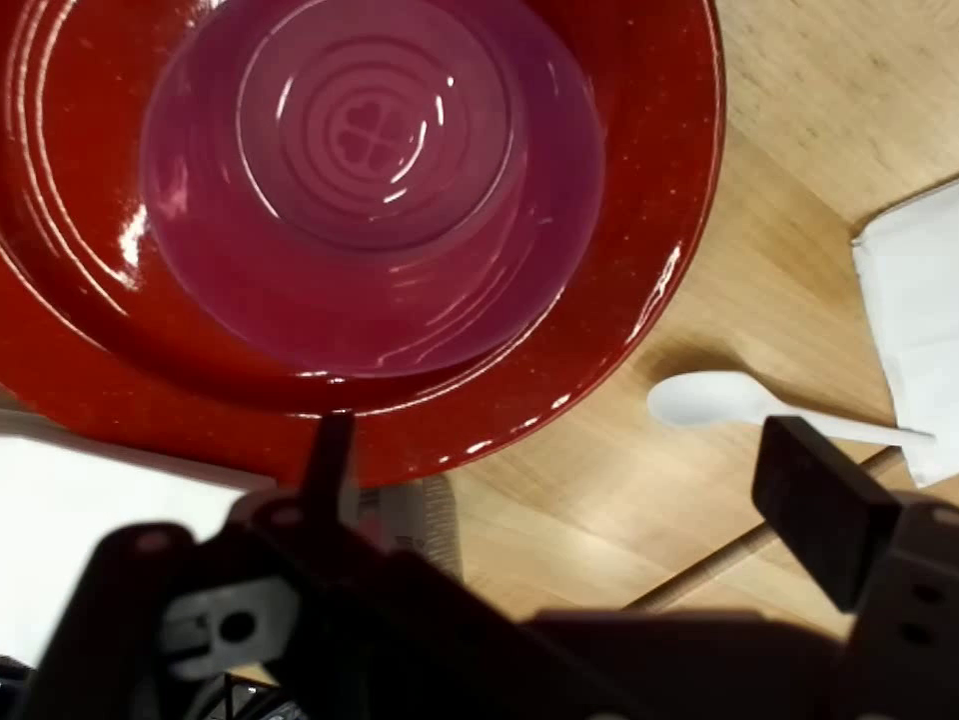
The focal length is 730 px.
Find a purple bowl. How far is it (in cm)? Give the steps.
Position in the image: (372, 190)
Edges: (140, 191), (600, 191)
Apparent span = 600 − 140 = 460 px
Actual span ≈ 14.4 cm
Distance = focal length × actual span ÷ apparent span = 730 × 14.4 ÷ 460 = 22.9 cm
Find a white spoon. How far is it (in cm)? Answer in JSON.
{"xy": [712, 398], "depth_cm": 30.0}
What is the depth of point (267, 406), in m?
0.29
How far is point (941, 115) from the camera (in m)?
0.23
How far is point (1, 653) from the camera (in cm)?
35.9
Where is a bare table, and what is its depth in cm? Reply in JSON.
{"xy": [611, 500], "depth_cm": 35.5}
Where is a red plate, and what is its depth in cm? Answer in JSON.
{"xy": [661, 149], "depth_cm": 21.0}
